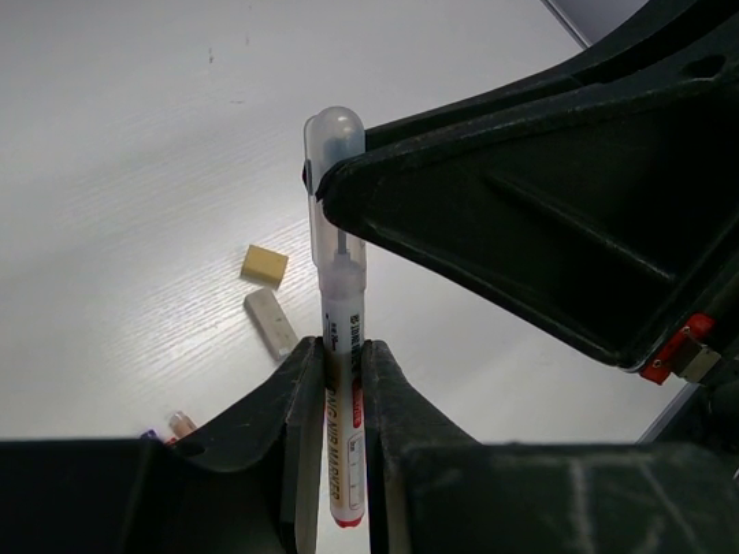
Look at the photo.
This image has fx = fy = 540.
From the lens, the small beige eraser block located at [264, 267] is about 41.4 centimeters away.
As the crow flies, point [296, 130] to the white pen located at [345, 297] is 38.9 centimeters.
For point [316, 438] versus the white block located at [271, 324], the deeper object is the white block located at [271, 324].
